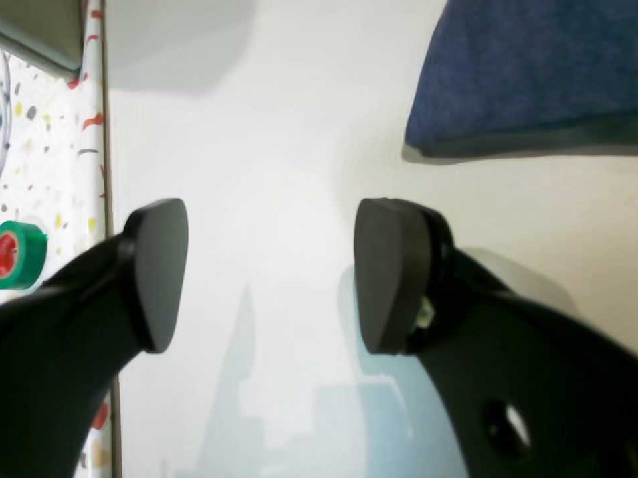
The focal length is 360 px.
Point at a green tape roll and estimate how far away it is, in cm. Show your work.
Location: (20, 241)
Endpoints: (10, 289), (22, 223)
Size in pixels = sqrt((22 - 10)^2 + (289 - 223)^2) = 67 px
Real size ≈ 5.1 cm
Distance = focal length * real size / size in pixels = 360 * 5.1 / 67 = 27.4 cm
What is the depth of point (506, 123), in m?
0.13
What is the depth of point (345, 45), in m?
0.18
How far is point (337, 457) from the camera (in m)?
0.16
